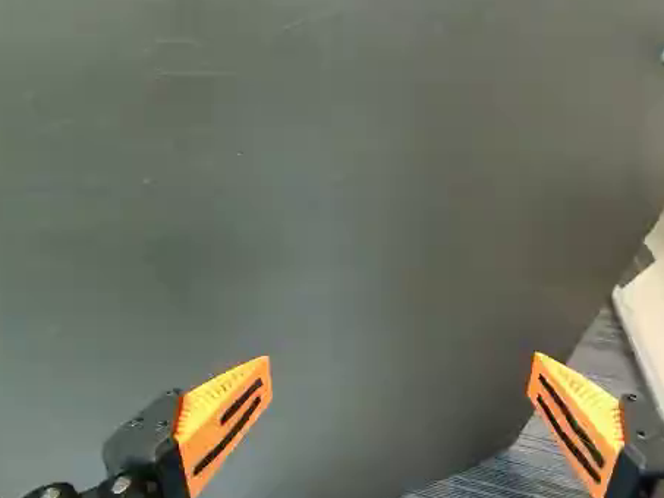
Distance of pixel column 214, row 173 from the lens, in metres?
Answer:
0.280 metres.
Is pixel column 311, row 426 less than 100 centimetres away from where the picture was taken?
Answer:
Yes.
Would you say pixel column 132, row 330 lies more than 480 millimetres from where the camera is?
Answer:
No.
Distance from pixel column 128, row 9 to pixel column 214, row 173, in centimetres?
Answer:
9.9 centimetres.
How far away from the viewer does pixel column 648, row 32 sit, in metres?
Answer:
0.284 metres.
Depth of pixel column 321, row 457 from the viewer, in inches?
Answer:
22.7 inches.
